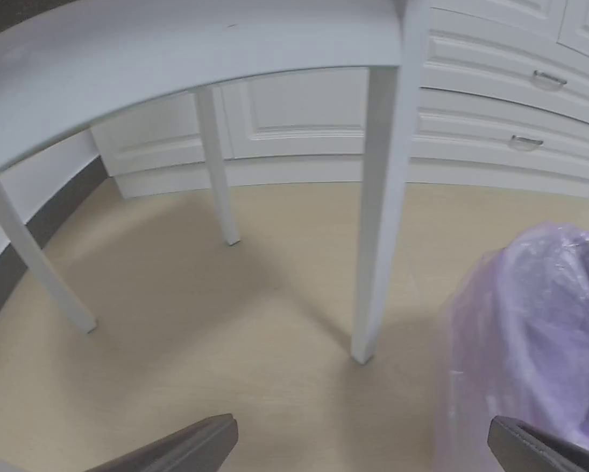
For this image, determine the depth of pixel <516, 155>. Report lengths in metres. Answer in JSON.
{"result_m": 0.63}
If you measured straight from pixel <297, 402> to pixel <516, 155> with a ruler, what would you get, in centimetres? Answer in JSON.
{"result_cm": 83}
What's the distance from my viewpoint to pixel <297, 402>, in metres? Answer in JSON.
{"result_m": 0.32}
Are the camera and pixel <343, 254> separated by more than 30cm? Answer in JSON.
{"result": true}
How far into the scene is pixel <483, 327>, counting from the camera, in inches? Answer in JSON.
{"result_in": 6}
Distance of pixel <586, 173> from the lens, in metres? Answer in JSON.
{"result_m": 0.60}
